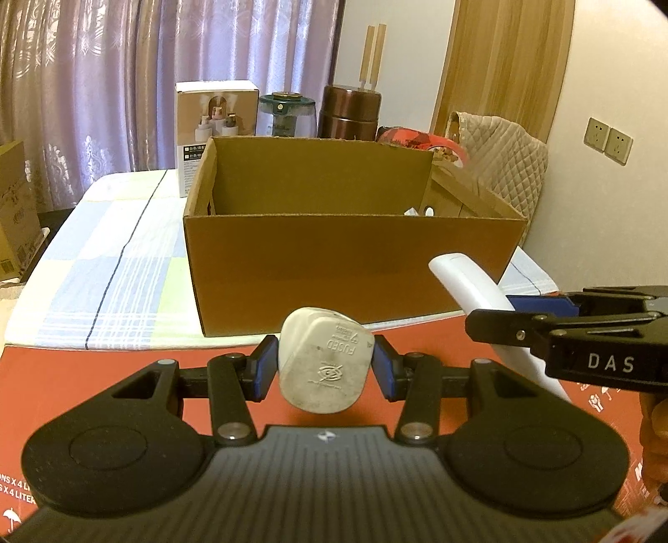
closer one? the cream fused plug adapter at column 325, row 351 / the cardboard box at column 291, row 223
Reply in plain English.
Checking the cream fused plug adapter at column 325, row 351 against the cardboard box at column 291, row 223, the one with less depth is the cream fused plug adapter.
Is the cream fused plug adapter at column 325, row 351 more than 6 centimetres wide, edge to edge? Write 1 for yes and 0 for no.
0
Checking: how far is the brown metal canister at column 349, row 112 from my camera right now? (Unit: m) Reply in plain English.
The range from the camera to the brown metal canister at column 349, row 112 is 0.504 metres.
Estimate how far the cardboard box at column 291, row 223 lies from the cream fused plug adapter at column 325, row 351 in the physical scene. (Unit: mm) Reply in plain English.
The cream fused plug adapter at column 325, row 351 and the cardboard box at column 291, row 223 sit about 108 millimetres from each other.
